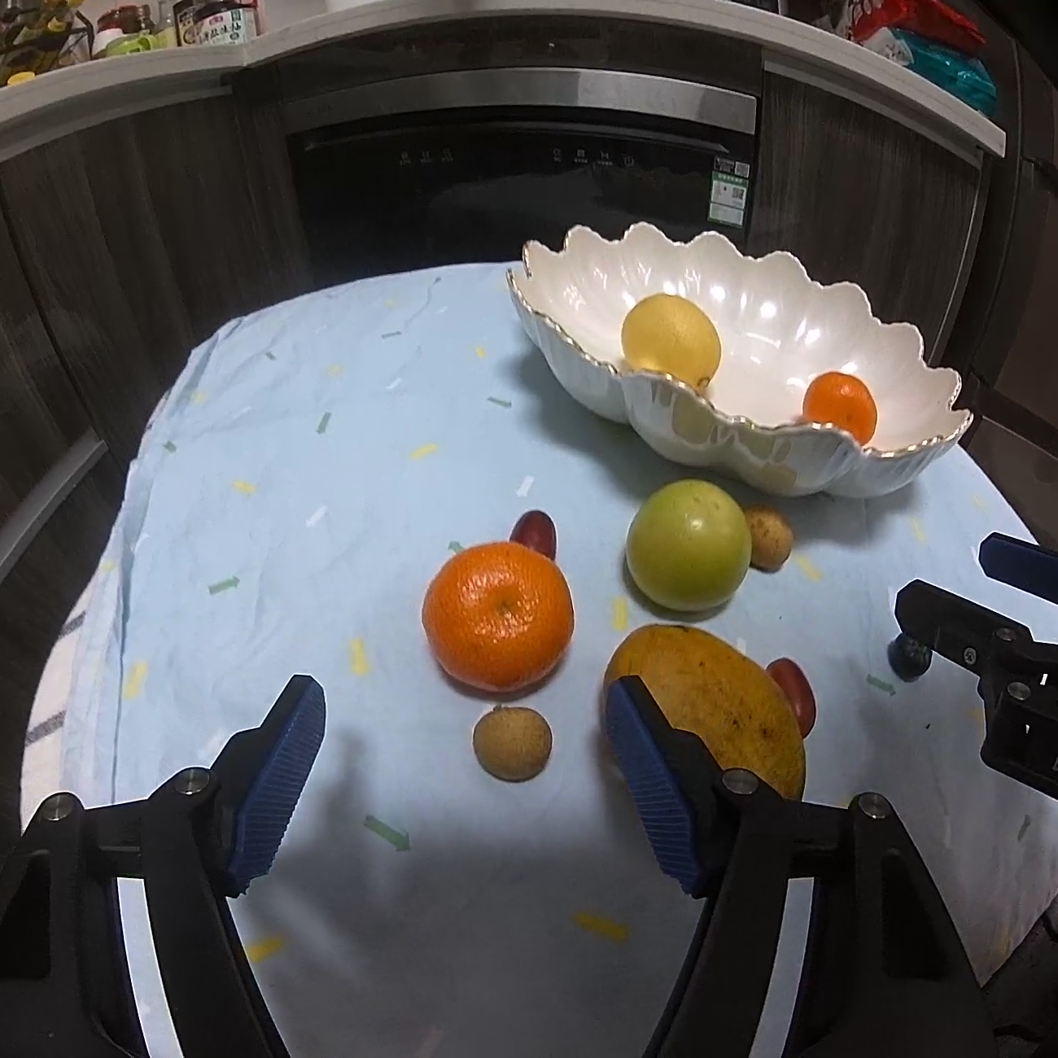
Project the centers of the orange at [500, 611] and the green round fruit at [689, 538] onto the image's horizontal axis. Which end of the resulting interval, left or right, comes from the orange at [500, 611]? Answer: Left
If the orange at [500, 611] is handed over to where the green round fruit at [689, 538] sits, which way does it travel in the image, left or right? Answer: Right
